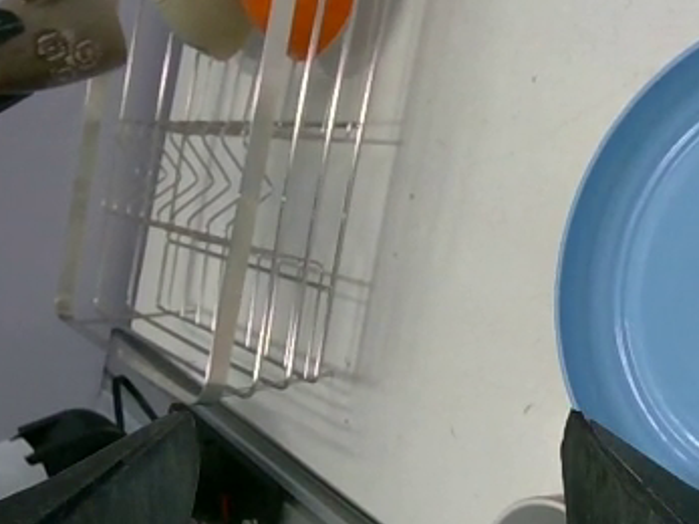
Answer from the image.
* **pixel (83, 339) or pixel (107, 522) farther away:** pixel (83, 339)
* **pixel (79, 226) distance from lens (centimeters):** 70.3
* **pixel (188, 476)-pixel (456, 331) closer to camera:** pixel (188, 476)
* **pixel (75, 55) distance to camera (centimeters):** 53.4
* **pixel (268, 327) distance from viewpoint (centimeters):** 61.6
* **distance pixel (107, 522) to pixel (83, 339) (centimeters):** 81.9
